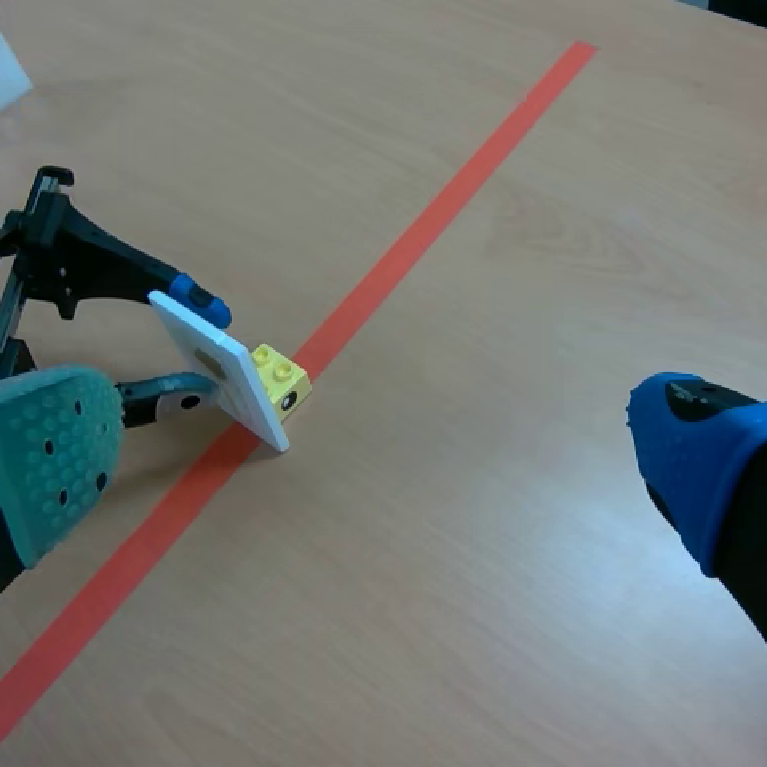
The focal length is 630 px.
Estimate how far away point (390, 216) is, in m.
0.41
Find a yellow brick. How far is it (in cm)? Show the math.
Pixel: (285, 379)
Endpoints: (267, 345), (297, 405)
Span in the image = sqrt((297 - 267)**2 + (405 - 345)**2) = 67 px
True span ~ 3.6 cm
Distance from the camera = focal length * true span / span in the image = 630 * 3.6 / 67 = 33.9 cm
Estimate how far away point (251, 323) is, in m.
0.37
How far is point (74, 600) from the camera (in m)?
0.29
